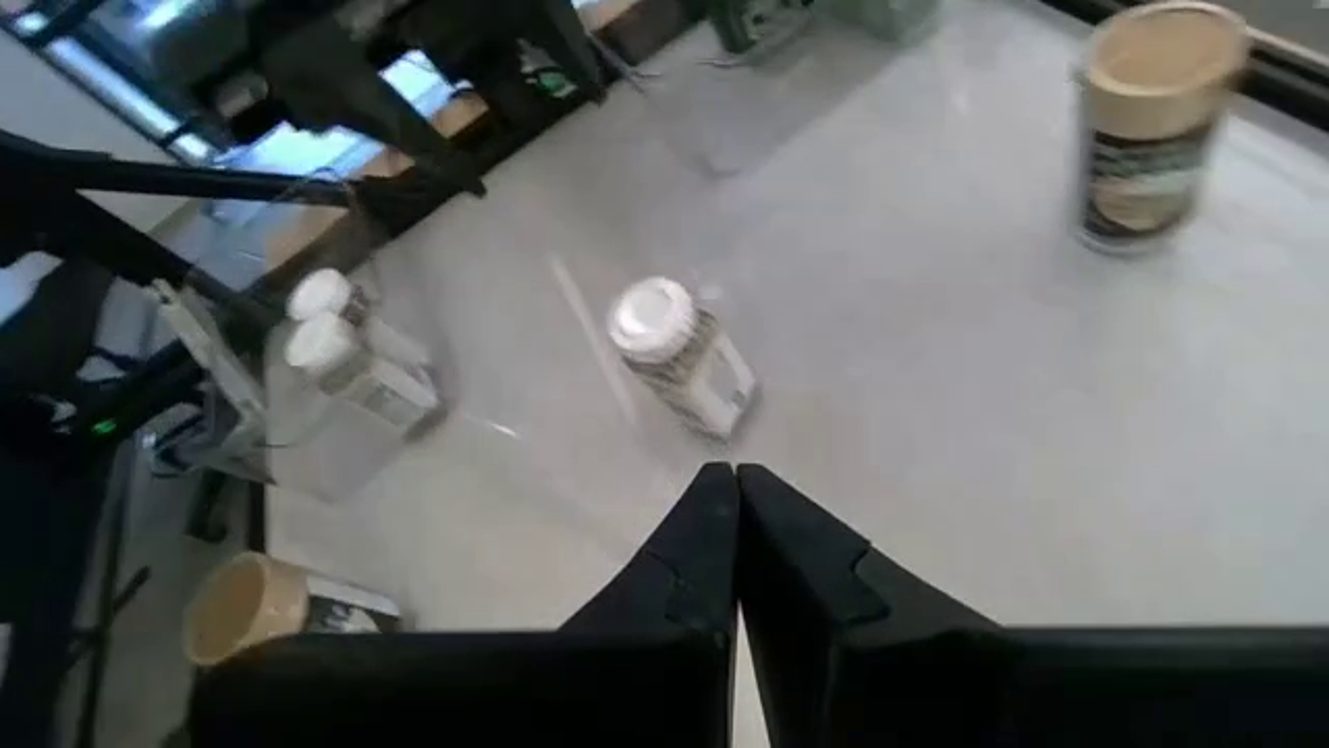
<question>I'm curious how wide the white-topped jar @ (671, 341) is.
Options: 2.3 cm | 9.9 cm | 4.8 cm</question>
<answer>4.8 cm</answer>
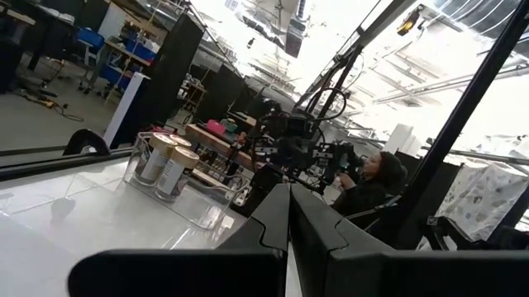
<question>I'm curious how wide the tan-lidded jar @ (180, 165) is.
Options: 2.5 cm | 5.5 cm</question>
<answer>5.5 cm</answer>
